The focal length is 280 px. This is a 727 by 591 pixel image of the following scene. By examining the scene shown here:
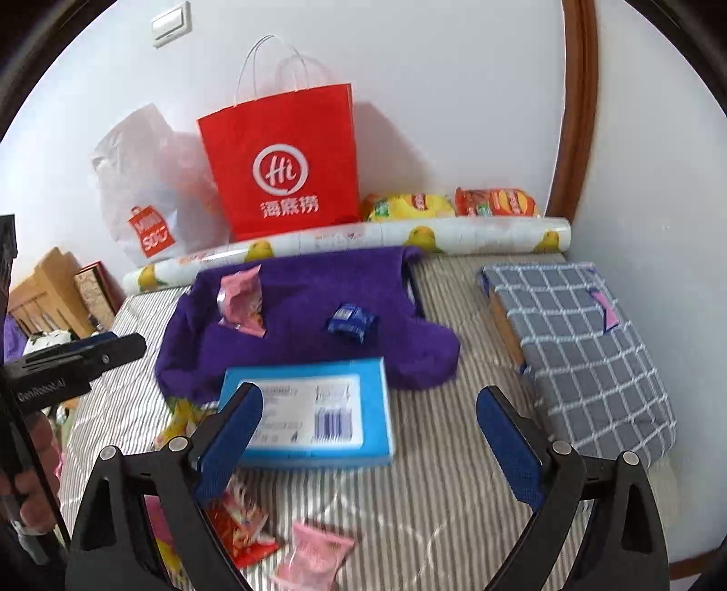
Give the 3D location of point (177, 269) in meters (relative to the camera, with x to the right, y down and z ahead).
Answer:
(-0.333, -0.069, 0.402)

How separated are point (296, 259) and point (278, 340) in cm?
13.4

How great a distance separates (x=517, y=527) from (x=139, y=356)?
342mm

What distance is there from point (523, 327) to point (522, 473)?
0.257 m

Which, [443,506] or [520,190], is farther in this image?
[520,190]

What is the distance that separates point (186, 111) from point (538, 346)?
2.268 ft

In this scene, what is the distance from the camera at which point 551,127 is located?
1.366 ft

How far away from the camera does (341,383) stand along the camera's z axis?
0.771 feet

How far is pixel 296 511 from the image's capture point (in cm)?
20.4

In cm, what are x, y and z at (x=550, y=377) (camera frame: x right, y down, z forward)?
(18.9, 7.0, 24.4)

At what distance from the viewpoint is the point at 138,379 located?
30.4 centimetres

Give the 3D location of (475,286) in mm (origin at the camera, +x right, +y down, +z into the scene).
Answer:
(160, -35, 400)

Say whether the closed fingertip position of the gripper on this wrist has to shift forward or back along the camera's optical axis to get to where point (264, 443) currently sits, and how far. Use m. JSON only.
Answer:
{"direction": "forward", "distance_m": 0.071}

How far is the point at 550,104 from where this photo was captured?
0.378m

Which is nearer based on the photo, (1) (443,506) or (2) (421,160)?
(1) (443,506)

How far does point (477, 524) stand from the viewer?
185 millimetres

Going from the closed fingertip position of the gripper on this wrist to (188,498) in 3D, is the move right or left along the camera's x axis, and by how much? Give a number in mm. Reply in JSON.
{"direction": "left", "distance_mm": 44}

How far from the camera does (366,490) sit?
219 millimetres

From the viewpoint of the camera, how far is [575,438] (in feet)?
0.653

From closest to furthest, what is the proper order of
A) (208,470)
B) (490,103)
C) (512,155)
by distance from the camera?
(208,470)
(490,103)
(512,155)

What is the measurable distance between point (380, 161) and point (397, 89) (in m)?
0.151

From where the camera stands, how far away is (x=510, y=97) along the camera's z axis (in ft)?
1.255

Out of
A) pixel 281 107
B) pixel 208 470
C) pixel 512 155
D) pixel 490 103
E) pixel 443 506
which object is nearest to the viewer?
pixel 208 470

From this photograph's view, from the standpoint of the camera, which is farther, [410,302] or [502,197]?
[502,197]

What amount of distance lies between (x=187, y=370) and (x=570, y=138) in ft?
2.653

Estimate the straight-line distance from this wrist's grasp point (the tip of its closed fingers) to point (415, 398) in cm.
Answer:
17.3

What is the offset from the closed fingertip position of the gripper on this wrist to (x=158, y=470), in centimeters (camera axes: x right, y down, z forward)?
(-5.9, 0.8, -7.8)
